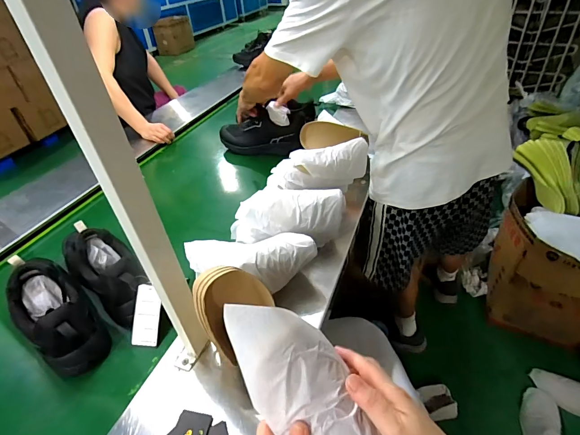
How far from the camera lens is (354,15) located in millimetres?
576

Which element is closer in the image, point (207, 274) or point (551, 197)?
point (207, 274)

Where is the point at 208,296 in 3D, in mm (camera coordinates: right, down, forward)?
(-120, 116, 486)

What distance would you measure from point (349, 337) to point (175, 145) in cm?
92.5

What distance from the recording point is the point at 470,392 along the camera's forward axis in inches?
45.74

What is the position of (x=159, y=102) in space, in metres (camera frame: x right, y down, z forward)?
(-0.646, -0.569, 1.636)

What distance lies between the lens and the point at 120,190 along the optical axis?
0.36m

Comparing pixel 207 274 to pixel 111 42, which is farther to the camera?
pixel 111 42

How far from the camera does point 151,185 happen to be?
47.00 inches

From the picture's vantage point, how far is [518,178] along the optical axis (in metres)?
1.57

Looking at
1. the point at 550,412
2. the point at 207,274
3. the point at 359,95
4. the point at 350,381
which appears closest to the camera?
the point at 350,381

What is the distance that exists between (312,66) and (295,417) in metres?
0.60

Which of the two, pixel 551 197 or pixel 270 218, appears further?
pixel 551 197

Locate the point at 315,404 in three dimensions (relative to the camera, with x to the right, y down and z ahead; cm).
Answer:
(2.4, 17.9, 31.8)

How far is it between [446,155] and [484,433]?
0.96m

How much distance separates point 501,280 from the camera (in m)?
1.26

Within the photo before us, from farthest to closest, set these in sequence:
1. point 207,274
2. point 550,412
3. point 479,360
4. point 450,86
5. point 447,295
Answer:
point 447,295
point 479,360
point 550,412
point 450,86
point 207,274

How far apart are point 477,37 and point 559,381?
115.4 cm

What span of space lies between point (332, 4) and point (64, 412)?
0.81 m

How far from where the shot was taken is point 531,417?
3.403 ft

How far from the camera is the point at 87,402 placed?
0.54m

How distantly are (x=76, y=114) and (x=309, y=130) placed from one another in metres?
0.73

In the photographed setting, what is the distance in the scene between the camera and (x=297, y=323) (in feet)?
1.11
